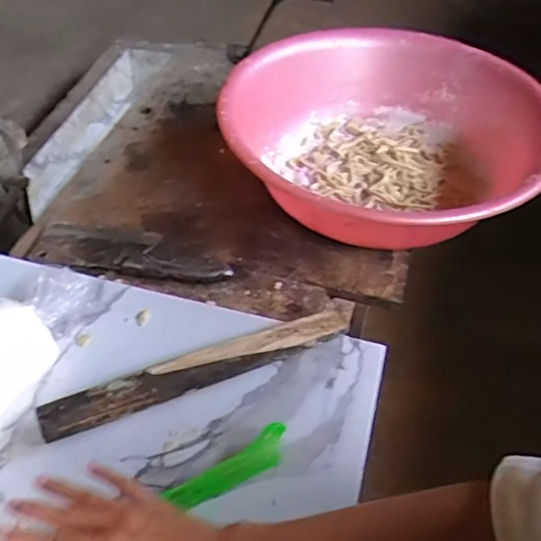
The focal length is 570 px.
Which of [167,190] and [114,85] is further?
[114,85]

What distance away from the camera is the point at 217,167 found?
78.1 centimetres

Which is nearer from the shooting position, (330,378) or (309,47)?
(330,378)

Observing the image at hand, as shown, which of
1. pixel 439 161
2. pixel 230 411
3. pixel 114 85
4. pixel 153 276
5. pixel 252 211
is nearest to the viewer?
pixel 230 411

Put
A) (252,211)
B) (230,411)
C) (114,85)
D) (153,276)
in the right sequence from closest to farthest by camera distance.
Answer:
1. (230,411)
2. (153,276)
3. (252,211)
4. (114,85)

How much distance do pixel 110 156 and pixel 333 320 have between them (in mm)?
438

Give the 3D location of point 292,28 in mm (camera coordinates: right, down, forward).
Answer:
(32, -342, 819)

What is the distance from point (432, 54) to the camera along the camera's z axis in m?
0.822

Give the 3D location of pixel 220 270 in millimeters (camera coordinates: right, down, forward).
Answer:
(-57, 0, 645)

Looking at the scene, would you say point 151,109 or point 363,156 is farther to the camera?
point 151,109

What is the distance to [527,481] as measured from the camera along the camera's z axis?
14.09 inches

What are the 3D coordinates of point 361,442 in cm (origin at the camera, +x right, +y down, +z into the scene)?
(8.3, 15.7, 52.0)

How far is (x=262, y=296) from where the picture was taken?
0.653m

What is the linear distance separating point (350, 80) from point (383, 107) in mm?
69

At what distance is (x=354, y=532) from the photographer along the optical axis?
375 mm

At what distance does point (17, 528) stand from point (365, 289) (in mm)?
423

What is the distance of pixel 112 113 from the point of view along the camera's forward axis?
2.284 m

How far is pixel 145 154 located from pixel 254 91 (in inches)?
7.10

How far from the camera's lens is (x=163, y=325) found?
0.612 meters

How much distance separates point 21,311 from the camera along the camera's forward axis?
1.783 ft

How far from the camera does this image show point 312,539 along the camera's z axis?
37.6cm

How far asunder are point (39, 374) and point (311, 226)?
0.348m

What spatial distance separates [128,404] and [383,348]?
10.21 inches
